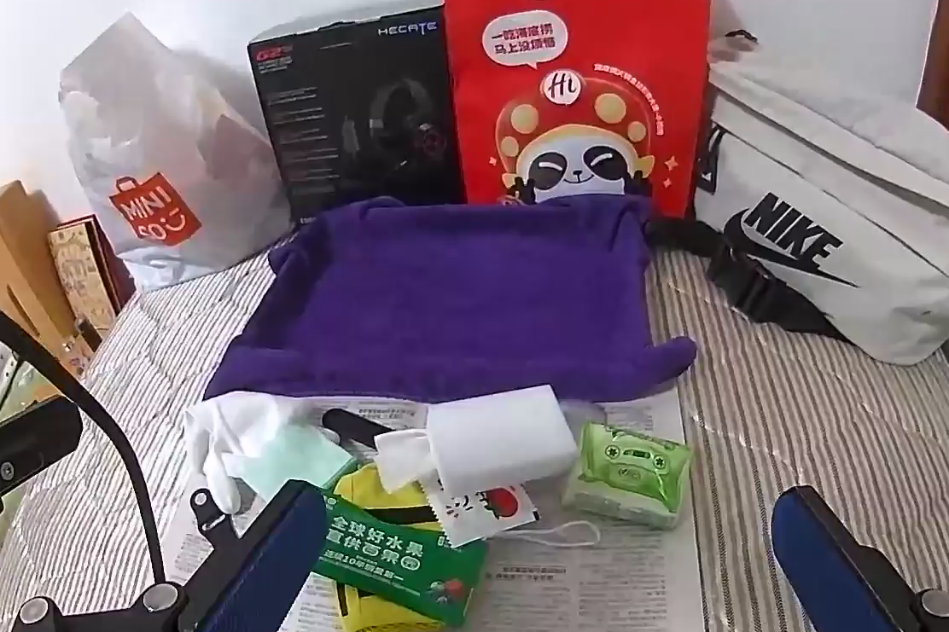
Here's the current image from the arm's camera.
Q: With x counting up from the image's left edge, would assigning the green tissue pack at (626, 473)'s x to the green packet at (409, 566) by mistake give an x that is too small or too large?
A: too large
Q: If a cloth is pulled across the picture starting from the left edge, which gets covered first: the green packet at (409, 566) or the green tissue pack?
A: the green packet
